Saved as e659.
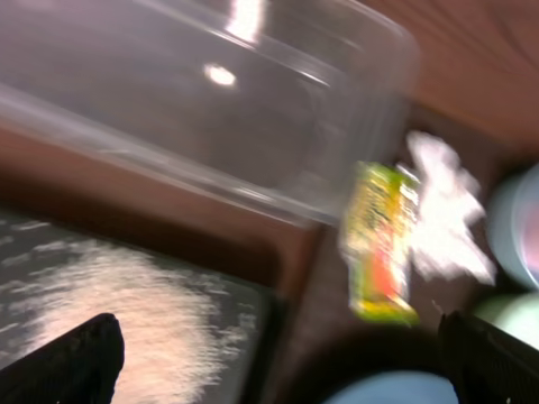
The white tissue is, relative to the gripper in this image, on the right.
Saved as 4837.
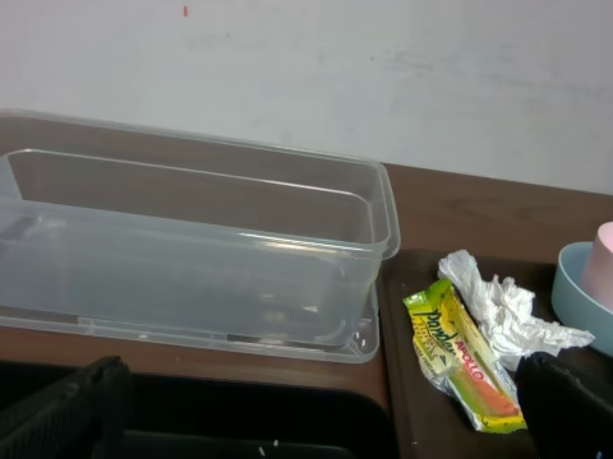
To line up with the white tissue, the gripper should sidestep right.
